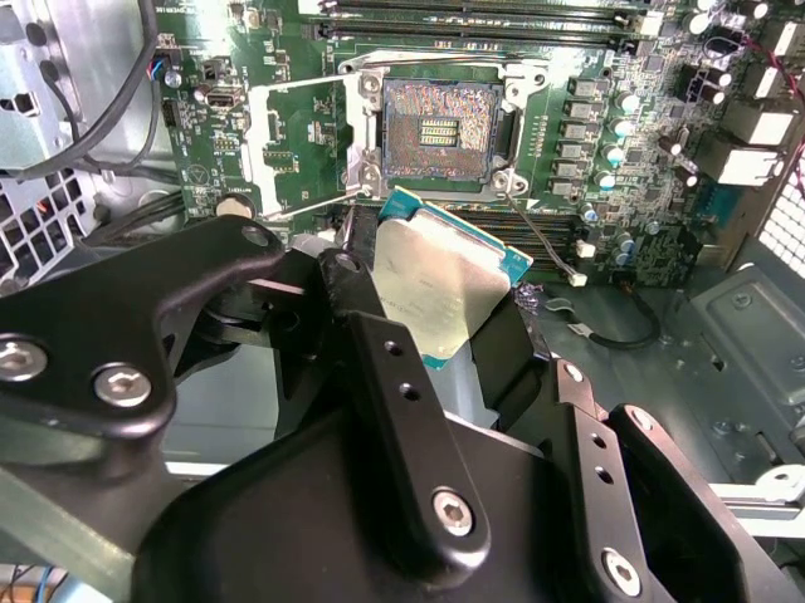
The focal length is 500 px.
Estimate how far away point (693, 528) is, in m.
0.087
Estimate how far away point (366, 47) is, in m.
0.236
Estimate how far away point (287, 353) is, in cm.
11.2
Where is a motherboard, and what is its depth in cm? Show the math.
Pixel: (608, 116)
Edge pixels: (172, 143), (781, 143)
Apparent span = 781 - 172 = 609 px
Actual span ≈ 30.3 cm
Depth = focal length * actual span / apparent span = 500 * 30.3 / 609 = 24.9 cm
